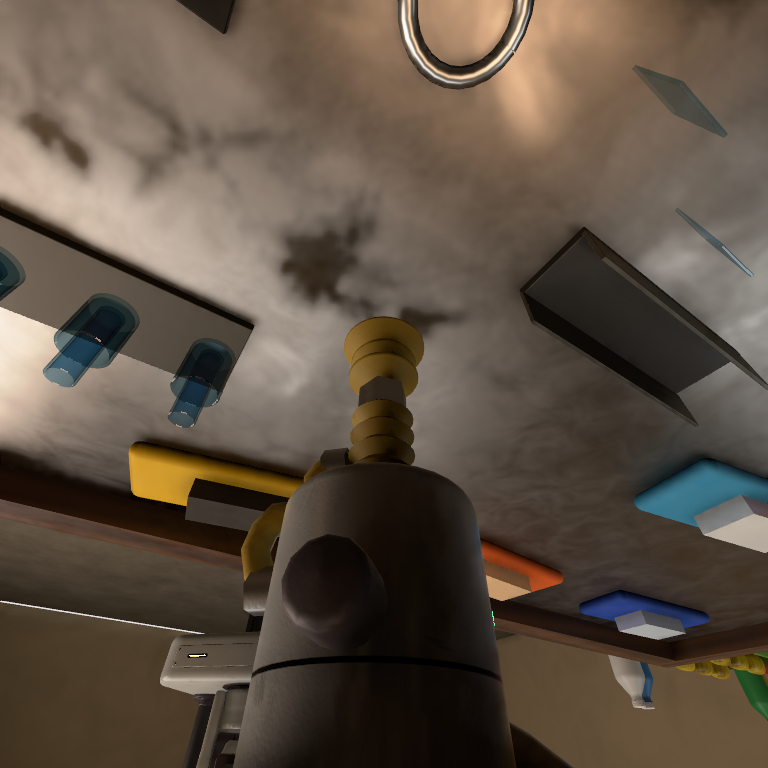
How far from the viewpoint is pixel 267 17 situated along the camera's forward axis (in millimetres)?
201

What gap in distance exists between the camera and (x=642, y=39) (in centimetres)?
20.4

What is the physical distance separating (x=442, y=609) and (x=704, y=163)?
0.313 m

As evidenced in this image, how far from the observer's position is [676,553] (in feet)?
2.111

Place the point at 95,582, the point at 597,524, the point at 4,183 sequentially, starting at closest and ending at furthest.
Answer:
the point at 4,183
the point at 597,524
the point at 95,582

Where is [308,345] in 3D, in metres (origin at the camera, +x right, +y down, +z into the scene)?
(-0.067, -0.034, 0.352)

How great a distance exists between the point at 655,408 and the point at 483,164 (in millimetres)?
306

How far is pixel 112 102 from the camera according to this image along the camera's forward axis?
22.8 centimetres

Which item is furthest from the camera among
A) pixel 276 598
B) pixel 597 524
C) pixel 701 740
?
pixel 701 740

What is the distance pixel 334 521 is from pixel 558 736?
460.4 centimetres

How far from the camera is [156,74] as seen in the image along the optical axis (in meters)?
0.219

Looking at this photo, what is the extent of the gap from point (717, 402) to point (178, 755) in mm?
5179

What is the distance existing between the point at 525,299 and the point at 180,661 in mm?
1024

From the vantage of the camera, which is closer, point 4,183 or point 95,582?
point 4,183

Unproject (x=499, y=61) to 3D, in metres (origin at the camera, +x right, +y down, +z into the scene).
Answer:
(0.059, -0.165, 0.204)

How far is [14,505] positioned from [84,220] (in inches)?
16.43

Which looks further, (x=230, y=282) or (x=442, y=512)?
(x=230, y=282)

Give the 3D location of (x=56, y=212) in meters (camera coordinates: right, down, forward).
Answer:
(-0.224, -0.117, 0.274)

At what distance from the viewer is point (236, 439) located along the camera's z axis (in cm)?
45.2

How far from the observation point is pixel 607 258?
0.241 m

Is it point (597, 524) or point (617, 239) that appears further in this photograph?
point (597, 524)

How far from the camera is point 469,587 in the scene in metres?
0.063

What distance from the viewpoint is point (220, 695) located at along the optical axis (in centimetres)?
82.5
